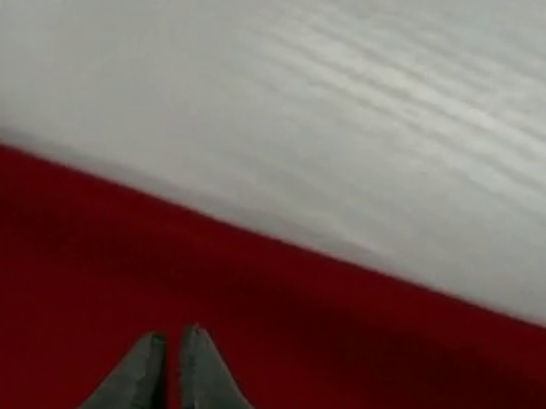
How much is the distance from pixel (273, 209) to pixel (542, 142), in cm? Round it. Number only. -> 7
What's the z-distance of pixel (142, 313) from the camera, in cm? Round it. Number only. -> 23
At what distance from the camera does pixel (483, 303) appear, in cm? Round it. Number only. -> 19
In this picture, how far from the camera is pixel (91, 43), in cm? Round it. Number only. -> 23
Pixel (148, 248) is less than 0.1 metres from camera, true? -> no
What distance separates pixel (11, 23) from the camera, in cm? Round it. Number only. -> 24
